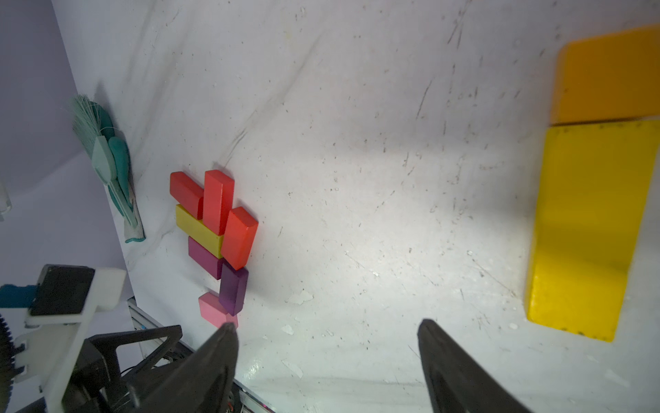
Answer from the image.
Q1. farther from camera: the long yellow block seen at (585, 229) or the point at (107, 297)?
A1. The point at (107, 297) is more distant.

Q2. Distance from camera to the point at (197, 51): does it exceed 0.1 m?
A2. Yes

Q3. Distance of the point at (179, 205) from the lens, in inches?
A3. The camera is 11.5 in from the point at (179, 205).

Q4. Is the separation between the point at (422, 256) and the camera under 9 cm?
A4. No

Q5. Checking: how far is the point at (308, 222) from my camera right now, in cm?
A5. The point at (308, 222) sits about 20.1 cm away.

